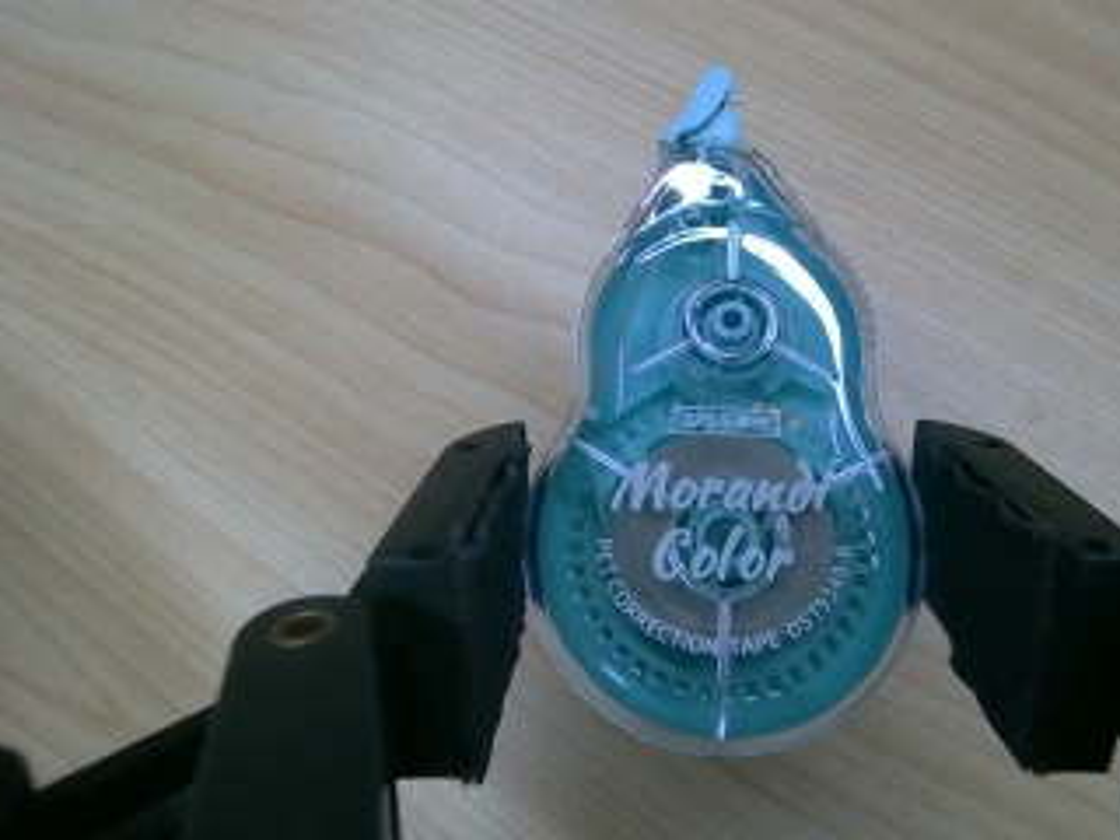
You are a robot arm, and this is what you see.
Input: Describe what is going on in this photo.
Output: A teal item in a clear plastic case, with a light blue tip, sits between the two black jaws of a gripper. Behind it is a pale surface with a wavy wood grain. Nothing else is lying on the surface in view.
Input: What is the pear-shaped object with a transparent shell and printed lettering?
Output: A correction tape dispenser
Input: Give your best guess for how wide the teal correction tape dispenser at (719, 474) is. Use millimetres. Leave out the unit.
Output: 37
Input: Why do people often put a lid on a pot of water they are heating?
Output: A lid traps heat and steam, so the water boils sooner.
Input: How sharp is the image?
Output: It is a little soft and low in resolution, though the larger lettering can still be read.
